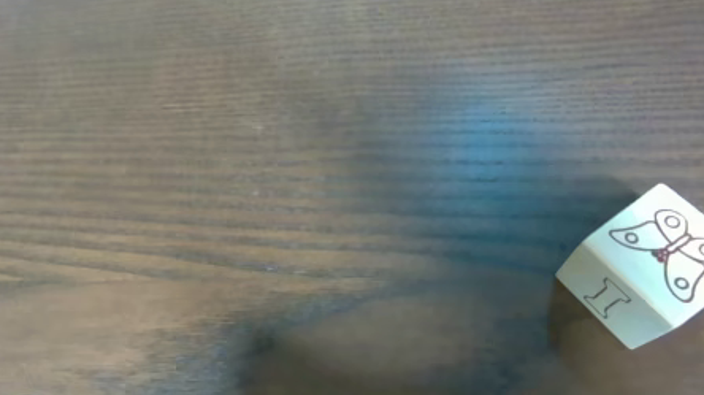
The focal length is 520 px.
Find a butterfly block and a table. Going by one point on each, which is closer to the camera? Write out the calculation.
Butterfly block: pixel (658, 267), depth ≈ 13.3 cm
Table: pixel (167, 146), depth ≈ 21.8 cm
Comparison: 13.3 < 21.8
Closer to the camera: butterfly block
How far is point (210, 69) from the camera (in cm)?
23.0
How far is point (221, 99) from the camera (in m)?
0.222
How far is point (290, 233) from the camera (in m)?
0.191
